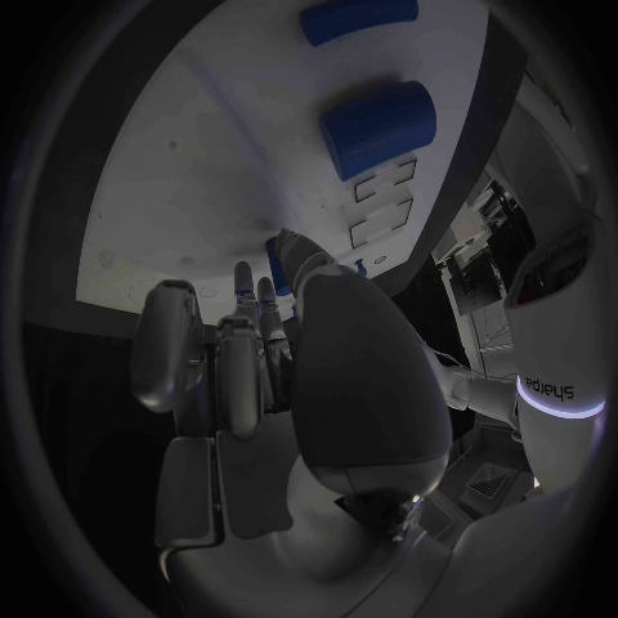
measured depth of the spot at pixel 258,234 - 0.128 m.
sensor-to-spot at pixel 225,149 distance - 0.066 m.
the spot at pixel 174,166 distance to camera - 0.059 m.
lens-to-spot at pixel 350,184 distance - 0.126 m.
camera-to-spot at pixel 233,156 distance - 0.071 m.
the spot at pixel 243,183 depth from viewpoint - 0.087 m.
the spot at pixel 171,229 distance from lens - 0.088 m.
